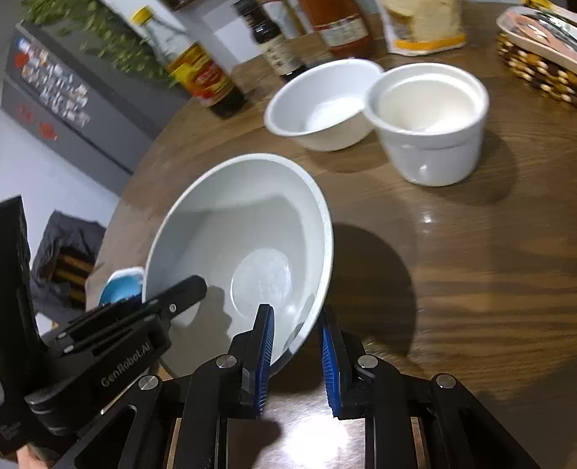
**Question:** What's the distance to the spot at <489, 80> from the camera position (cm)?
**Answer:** 17.9

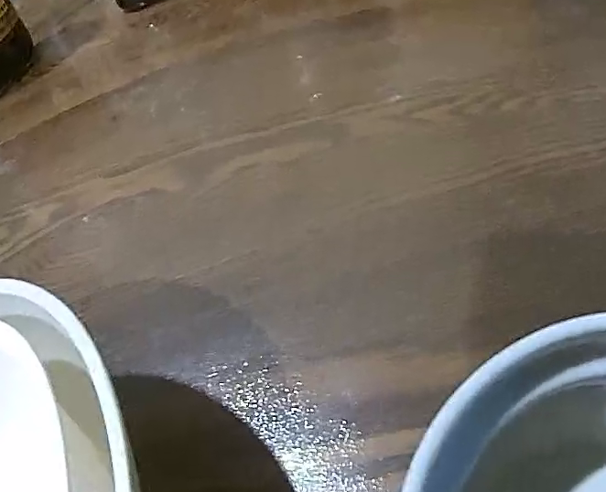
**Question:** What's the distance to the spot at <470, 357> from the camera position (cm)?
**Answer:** 15.4

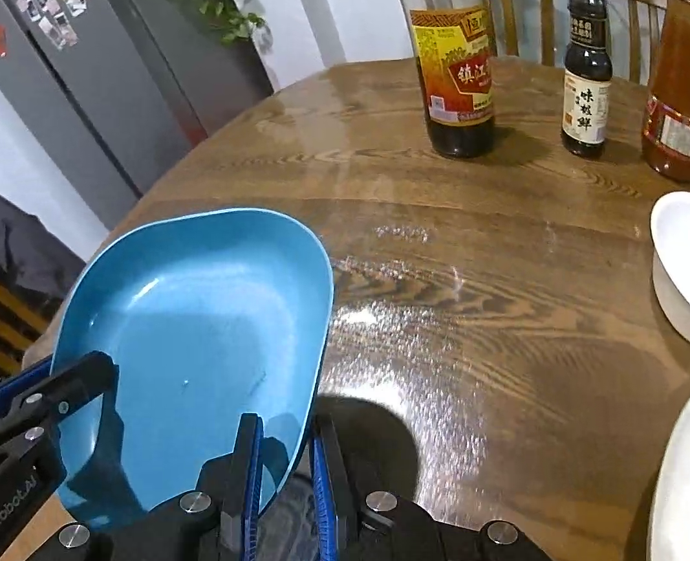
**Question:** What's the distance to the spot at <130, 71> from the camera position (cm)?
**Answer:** 90.7

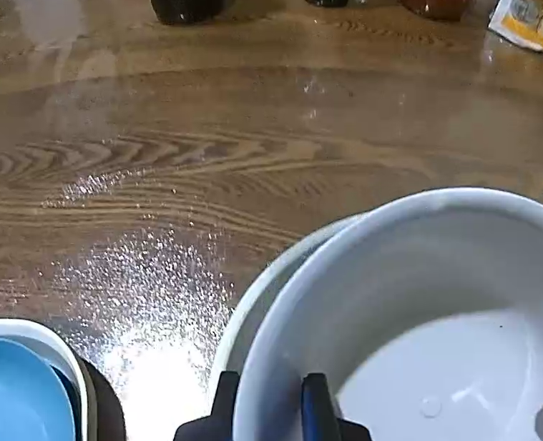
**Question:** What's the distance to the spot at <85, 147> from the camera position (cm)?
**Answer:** 26.0

